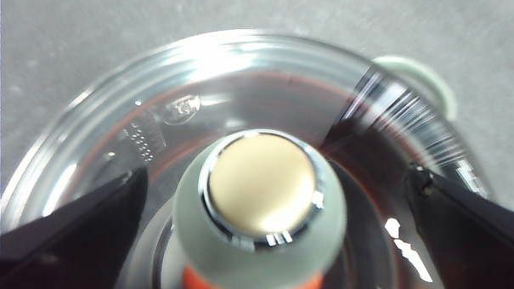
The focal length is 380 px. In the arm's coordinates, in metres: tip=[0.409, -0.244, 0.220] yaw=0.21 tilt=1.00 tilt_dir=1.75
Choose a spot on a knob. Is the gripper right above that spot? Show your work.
Knob: at (256, 288)
Going straight down, the gripper lands at: (276, 191)
Error right in the image ≈ -0.007 m
Error up in the image ≈ -0.029 m
Image right, in the arm's axes = (cos(yaw), sin(yaw)) = (cos(0.21), sin(0.21)) = (0.978, 0.208)
Image up, in the arm's axes = (-sin(yaw), cos(yaw)) = (-0.208, 0.978)
Move = error right · image right + error up · image up = -0.007 · (0.978, 0.208) + (-0.029) · (-0.208, 0.978) = (-0.001, -0.030) m
Goal = tip + move = (0.409, -0.244) + (-0.001, -0.030) = (0.408, -0.274) m
Length of the move = √((-0.001)² + (-0.030)²) = 0.030 m
Lined up (within 0.02 m)? 0.030 ≥ 0.02, so no
